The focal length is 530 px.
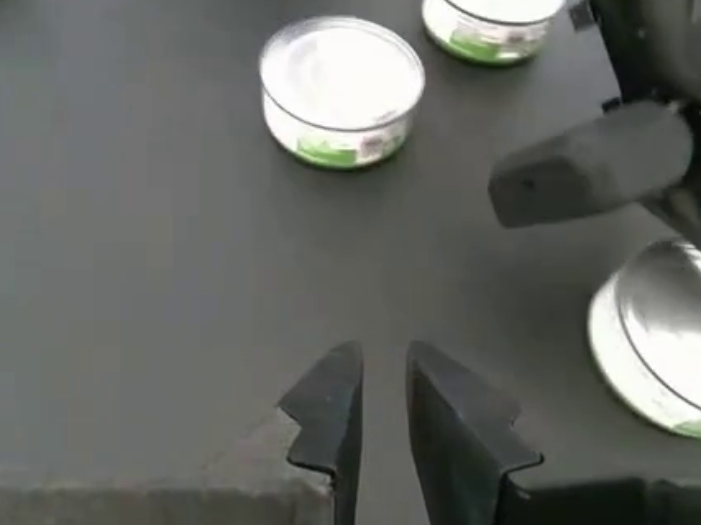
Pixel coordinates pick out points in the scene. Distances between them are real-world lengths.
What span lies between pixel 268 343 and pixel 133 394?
0.061 m

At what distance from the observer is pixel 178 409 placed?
220 mm

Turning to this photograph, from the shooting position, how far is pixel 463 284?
0.262 meters

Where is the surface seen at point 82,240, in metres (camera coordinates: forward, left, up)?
(0.259, 0.132, 0.011)

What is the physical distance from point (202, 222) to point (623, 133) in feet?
0.625

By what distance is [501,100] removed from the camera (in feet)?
1.087

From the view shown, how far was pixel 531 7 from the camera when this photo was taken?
32.9 centimetres

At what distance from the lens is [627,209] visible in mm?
295

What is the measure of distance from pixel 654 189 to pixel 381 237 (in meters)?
0.133

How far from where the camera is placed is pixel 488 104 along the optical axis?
1.081ft

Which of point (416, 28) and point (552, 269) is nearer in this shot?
point (552, 269)

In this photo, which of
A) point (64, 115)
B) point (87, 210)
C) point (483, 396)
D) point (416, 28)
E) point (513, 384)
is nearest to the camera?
point (483, 396)

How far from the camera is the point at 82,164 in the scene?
283 mm

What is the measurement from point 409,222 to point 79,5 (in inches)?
10.49

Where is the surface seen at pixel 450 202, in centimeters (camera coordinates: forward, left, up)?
(28.8, -5.3, 3.2)

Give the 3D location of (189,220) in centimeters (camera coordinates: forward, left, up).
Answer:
(26.9, 8.2, 2.1)

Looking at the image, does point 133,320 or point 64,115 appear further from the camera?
point 64,115

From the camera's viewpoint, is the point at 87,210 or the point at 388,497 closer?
the point at 388,497

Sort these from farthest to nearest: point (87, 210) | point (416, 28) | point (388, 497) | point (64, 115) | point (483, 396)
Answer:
point (416, 28), point (64, 115), point (87, 210), point (388, 497), point (483, 396)

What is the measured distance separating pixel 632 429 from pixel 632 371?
27 millimetres

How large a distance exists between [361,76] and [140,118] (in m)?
0.129

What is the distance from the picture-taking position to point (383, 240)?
10.71 inches

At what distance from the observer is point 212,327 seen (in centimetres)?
24.1
